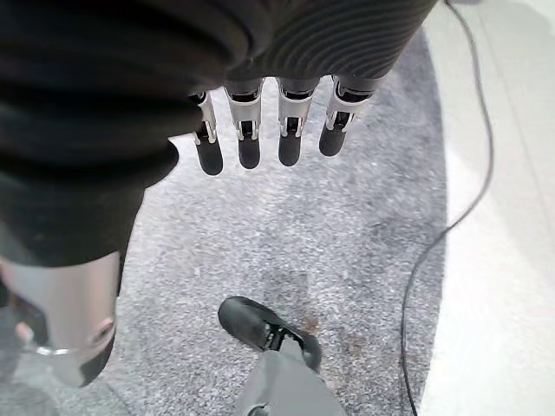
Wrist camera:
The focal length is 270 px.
How much distance lies between the point at 155,399 and the point at 463,296, point to point?
a. 280 mm b. 136 mm c. 575 mm
Answer: c
What distance separates the point at 463,296 from the camera?
a. 502 mm b. 1050 mm
Answer: a
Which of the two, the point at 147,145 or the point at 543,393, is further from the camera?
a. the point at 543,393 b. the point at 147,145
Answer: a
Which is further into the scene, the point at 195,366 or the point at 455,61?
a. the point at 455,61 b. the point at 195,366
Answer: a
Which of these is closer to the viewer: the point at 155,399 or the point at 526,133?
a. the point at 526,133 b. the point at 155,399
Answer: b
